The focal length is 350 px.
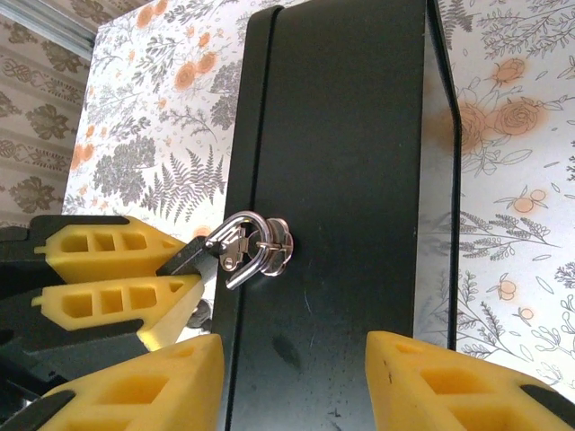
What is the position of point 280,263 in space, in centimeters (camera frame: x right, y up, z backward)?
(-0.4, -1.9, -13.9)

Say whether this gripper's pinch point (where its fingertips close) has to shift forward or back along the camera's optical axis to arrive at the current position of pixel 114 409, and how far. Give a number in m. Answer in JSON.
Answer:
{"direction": "back", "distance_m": 0.035}

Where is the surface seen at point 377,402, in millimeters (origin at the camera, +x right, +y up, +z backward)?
(21, -45, -83)

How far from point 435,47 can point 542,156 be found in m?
0.155

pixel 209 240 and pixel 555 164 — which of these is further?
pixel 555 164

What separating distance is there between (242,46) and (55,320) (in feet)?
1.310

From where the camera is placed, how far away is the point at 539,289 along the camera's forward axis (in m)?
0.238

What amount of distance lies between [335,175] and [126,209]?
0.451m

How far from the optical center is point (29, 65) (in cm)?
63.6

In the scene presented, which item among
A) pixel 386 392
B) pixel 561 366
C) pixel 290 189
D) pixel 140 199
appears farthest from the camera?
pixel 140 199

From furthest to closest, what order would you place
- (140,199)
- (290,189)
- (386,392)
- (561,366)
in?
1. (140,199)
2. (561,366)
3. (290,189)
4. (386,392)

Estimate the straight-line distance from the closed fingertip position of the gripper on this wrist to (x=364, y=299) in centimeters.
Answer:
3.9

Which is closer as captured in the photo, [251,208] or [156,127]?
[251,208]

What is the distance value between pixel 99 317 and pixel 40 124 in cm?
68.8

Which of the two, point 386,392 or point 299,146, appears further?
point 299,146

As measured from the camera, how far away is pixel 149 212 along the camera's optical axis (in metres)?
0.478

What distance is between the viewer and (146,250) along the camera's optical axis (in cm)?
16.1

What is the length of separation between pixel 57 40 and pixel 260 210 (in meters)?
0.749

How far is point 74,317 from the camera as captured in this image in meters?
0.132

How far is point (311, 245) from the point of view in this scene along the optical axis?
0.137 m

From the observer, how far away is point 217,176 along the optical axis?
419mm

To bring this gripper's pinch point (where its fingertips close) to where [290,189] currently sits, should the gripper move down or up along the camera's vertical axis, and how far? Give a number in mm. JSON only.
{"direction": "up", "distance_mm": 47}

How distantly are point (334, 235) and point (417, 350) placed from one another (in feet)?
0.199

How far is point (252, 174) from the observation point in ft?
0.518

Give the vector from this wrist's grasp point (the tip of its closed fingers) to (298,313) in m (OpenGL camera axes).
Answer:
(0.002, -0.002, -0.041)

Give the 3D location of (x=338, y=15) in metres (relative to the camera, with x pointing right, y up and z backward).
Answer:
(0.021, 0.087, -0.153)

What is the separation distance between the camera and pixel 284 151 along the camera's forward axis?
153 millimetres
